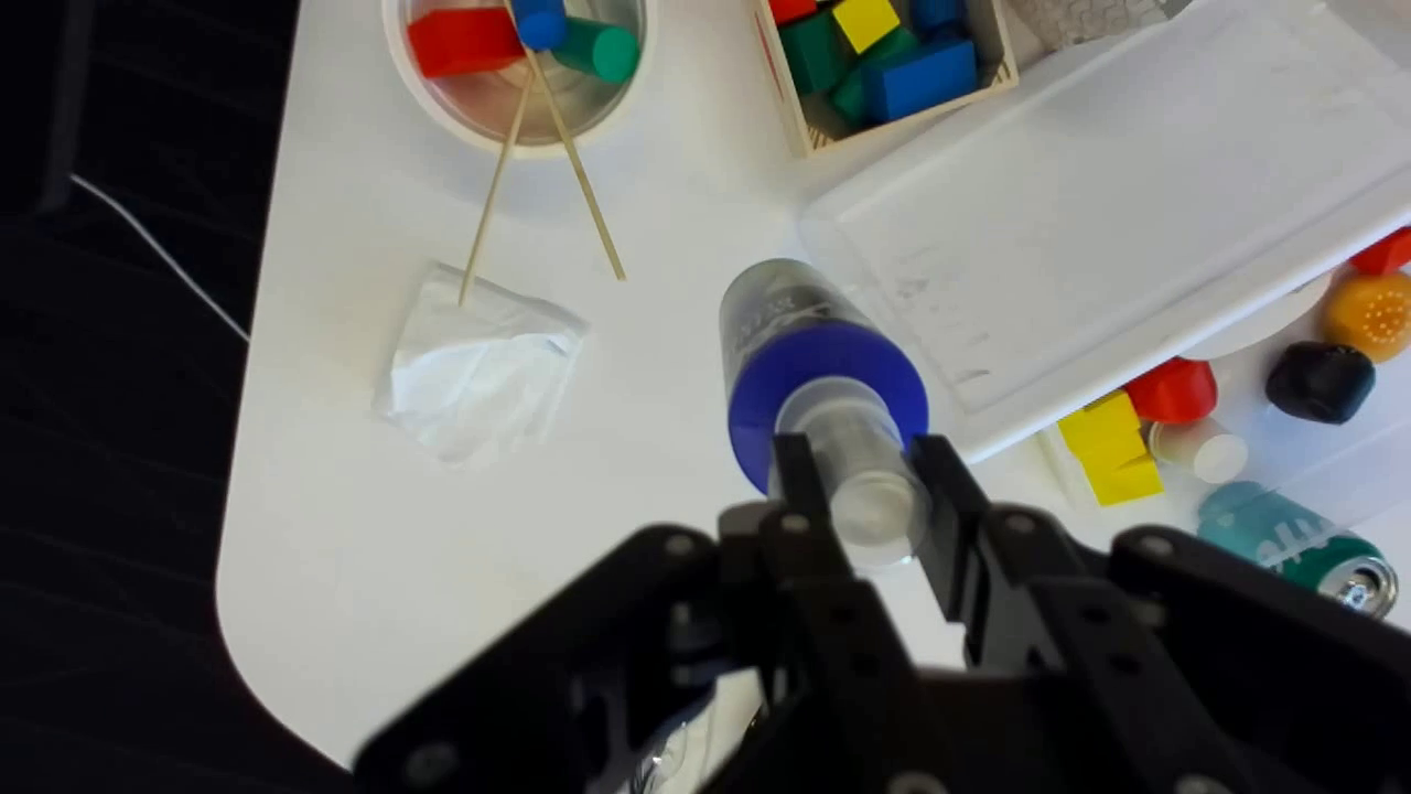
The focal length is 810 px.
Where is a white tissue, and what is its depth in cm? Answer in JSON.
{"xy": [487, 351], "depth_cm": 54.6}
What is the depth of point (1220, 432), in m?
0.58
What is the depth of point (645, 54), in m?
0.47
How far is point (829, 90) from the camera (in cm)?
52.6
